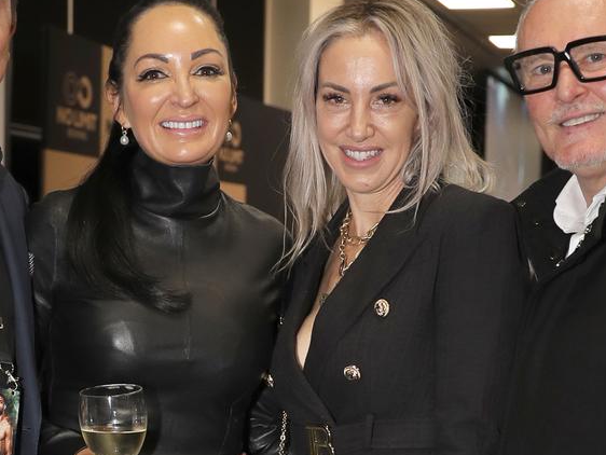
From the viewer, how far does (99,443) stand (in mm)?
2008

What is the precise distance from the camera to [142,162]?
246 centimetres

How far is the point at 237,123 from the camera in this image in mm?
9223

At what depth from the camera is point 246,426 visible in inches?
99.7

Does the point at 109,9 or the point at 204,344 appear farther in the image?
the point at 109,9

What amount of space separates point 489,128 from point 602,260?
1682 centimetres

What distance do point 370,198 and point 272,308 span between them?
15.3 inches

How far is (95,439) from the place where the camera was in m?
2.00

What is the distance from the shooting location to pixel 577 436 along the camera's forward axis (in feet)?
5.61

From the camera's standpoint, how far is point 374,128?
2.18 metres

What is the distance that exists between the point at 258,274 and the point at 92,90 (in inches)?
197

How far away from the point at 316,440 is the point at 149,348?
17.6 inches

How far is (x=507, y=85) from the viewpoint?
19706 mm

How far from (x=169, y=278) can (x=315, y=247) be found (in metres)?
0.32

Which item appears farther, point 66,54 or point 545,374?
point 66,54

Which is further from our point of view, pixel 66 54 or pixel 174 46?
pixel 66 54

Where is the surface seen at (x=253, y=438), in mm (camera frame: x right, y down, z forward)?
(-113, 484, 2526)

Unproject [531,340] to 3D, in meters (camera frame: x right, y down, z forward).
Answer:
(0.38, 0.19, 1.85)

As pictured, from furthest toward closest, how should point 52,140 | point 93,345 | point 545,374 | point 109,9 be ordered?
point 109,9
point 52,140
point 93,345
point 545,374

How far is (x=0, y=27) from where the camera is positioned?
2078 mm

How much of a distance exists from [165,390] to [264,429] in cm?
31

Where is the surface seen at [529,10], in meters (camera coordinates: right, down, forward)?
(0.40, -0.38, 1.98)

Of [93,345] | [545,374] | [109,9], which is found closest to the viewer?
[545,374]
